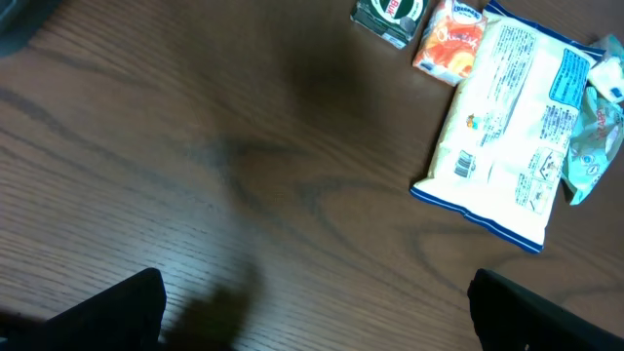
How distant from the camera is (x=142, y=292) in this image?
0.086m

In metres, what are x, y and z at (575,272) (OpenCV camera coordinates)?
(0.298, 0.110, 0.357)

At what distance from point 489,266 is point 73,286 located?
15.20 inches

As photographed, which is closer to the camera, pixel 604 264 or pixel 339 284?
pixel 339 284

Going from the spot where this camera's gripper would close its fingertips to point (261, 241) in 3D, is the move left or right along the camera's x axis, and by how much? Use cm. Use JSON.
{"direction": "left", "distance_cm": 4.6}

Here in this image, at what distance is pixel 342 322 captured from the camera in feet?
0.966

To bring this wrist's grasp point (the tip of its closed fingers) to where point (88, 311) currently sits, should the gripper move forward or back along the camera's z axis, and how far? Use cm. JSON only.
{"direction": "back", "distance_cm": 2.6}

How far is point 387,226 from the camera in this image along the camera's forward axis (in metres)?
0.310

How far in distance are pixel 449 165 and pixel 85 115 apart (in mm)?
321

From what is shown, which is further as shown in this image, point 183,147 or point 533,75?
point 533,75

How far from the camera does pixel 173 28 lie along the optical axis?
276mm

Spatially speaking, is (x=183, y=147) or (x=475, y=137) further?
(x=475, y=137)

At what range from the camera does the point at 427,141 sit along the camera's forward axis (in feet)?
1.065

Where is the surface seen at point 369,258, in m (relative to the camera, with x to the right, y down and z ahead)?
(0.052, 0.079, 0.304)

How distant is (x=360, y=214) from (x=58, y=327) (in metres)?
0.259

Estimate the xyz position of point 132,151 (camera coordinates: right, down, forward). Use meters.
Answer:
(-0.152, -0.021, 0.263)

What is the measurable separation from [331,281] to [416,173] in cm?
13.6

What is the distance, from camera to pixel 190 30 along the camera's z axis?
27.9 cm

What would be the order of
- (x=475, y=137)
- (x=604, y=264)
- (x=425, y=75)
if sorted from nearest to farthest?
(x=475, y=137)
(x=425, y=75)
(x=604, y=264)

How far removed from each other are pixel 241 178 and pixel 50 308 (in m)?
0.177

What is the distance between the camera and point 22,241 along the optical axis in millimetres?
242

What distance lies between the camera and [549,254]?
1.150 ft

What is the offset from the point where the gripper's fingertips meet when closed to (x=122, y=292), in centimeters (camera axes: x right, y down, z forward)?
(-4.7, -0.4, -1.6)

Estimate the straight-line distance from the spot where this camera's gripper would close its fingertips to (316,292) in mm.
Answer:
208

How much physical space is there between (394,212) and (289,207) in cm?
10.5

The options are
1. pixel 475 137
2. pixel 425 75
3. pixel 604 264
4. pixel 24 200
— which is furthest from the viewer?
pixel 604 264

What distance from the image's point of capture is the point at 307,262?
29.0 centimetres
